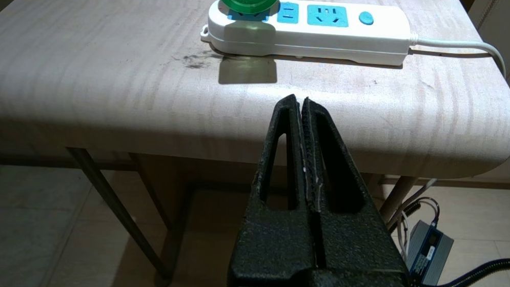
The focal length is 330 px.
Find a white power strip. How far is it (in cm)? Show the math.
Pixel: (331, 34)
Opposite edges: (351, 60), (355, 3)
Apparent size = √((355 - 351)² + (60 - 3)²) = 57 px
True size ≈ 5.1 cm
Depth = focal length × true size / apparent size = 330 × 5.1 / 57 = 29.5 cm
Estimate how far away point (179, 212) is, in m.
1.102
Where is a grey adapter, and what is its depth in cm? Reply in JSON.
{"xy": [429, 254], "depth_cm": 98.7}
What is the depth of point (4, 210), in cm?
112.5
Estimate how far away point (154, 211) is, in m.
1.115
